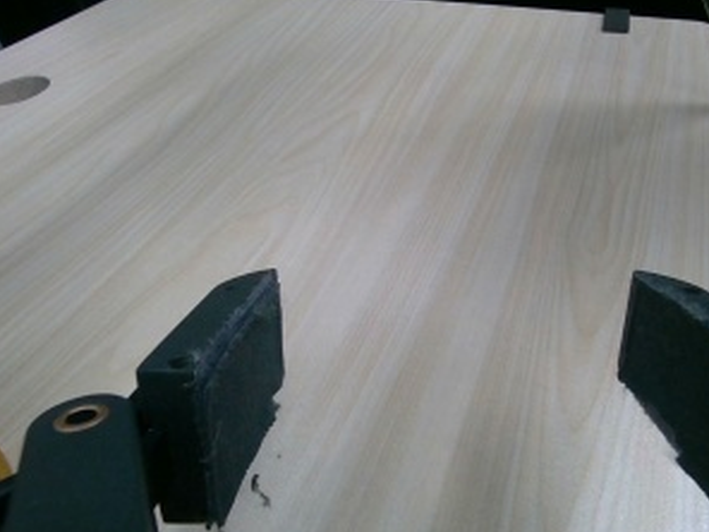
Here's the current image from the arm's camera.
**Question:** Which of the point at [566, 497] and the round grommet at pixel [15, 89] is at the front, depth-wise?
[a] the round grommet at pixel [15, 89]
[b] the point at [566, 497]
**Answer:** [b]

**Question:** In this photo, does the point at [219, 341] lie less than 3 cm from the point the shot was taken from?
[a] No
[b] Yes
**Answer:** [a]

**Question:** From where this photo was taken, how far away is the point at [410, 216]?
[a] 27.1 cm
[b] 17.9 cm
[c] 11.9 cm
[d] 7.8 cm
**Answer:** [a]

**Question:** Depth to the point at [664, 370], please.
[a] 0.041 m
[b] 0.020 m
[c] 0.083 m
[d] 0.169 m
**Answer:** [c]

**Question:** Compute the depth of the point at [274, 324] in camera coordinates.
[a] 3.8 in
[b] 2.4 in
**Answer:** [a]

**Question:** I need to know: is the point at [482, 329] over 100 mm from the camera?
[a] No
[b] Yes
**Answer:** [b]

